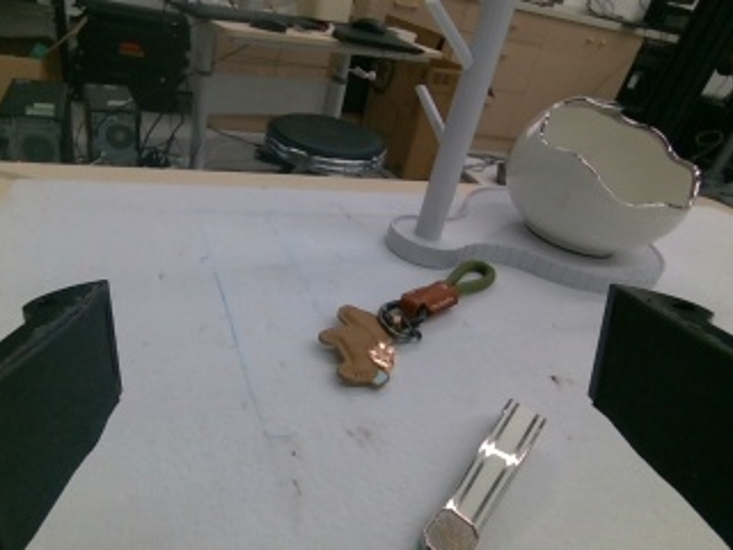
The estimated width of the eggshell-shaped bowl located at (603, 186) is 12.4cm.
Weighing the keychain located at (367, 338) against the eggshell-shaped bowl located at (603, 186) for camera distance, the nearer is the keychain.
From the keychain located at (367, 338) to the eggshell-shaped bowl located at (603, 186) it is 21.3cm.
